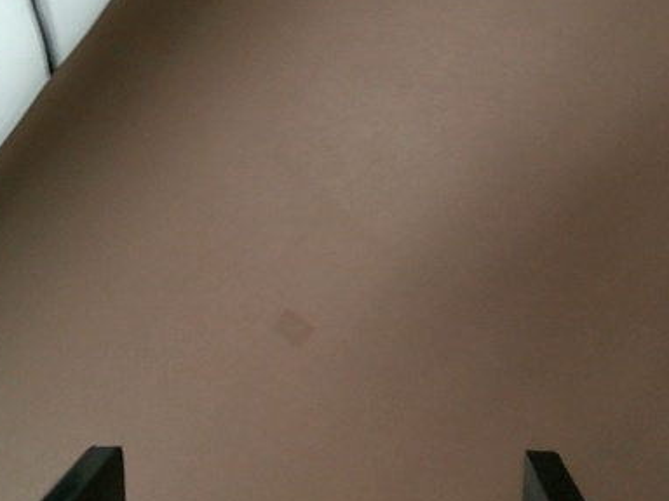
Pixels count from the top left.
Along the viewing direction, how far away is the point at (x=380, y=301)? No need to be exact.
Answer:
About 53 cm.
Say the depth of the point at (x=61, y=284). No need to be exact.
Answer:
About 58 cm.
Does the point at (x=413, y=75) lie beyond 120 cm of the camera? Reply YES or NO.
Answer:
NO.
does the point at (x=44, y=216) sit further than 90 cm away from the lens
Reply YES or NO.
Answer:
NO.
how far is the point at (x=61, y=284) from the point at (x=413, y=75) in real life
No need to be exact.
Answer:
About 34 cm.
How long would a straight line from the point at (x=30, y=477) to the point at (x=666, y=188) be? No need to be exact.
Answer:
About 58 cm.
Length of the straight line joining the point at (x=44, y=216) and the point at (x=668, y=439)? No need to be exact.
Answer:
About 52 cm.
